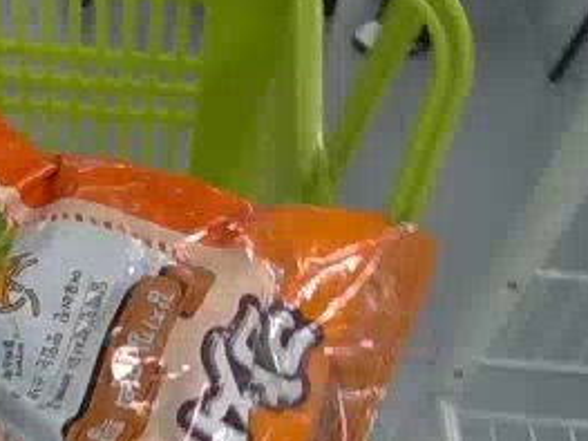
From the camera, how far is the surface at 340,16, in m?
About 2.044 m.
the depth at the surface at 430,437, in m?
About 0.523 m.
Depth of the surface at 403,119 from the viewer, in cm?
About 188.3 cm.
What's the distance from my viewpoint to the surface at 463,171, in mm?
About 1787 mm.
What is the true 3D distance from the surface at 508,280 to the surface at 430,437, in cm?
About 13.8 cm.
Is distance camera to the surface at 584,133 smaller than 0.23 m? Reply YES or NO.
NO.
